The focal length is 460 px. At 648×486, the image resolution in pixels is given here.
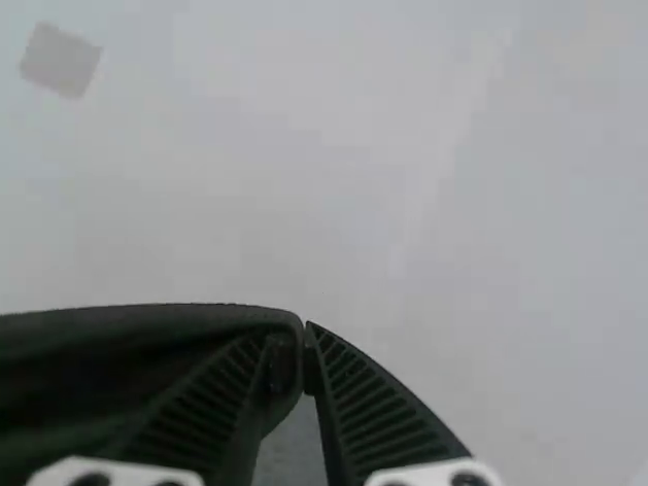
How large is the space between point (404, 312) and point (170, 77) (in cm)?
44.0

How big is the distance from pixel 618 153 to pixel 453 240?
0.217 meters

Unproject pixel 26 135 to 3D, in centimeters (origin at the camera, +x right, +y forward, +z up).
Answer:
(-29.4, 46.5, 10.6)

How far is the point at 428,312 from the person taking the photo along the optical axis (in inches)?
26.27

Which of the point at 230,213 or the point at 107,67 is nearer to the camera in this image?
the point at 107,67

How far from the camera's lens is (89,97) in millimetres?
473

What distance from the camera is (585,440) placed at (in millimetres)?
561

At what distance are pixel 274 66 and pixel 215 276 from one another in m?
0.275

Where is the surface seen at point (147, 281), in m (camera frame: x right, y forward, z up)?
(-0.219, 0.584, -0.048)

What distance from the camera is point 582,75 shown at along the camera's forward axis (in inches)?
21.67

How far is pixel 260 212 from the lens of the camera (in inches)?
23.84

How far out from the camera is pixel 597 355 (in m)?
0.550

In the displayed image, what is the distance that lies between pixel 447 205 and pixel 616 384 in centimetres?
29.6

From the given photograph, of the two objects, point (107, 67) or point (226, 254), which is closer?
point (107, 67)

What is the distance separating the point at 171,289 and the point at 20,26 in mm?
322

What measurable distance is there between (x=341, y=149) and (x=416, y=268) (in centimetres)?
20.4

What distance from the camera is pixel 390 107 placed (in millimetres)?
615

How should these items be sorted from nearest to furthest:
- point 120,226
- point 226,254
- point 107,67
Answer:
point 107,67 < point 120,226 < point 226,254

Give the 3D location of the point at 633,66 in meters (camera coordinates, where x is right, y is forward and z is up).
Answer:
(0.351, 0.522, 0.201)

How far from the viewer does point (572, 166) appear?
558mm

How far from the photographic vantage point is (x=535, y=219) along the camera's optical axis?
582 mm

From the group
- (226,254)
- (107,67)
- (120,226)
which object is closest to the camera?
(107,67)
